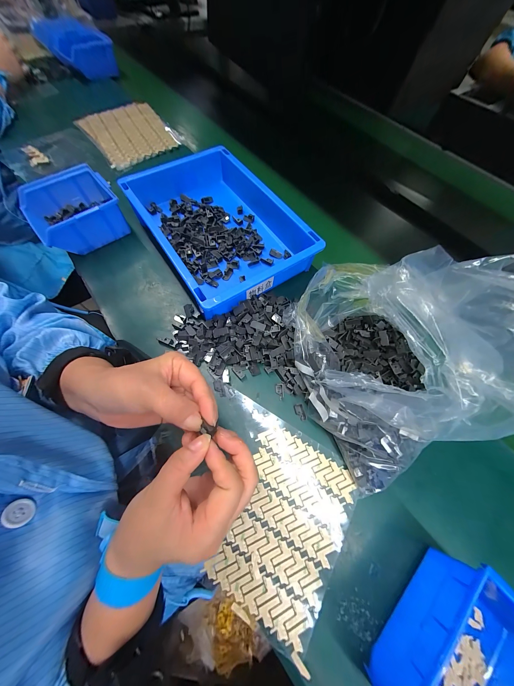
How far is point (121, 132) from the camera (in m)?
0.513
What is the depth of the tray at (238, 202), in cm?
37.4
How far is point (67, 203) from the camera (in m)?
0.339
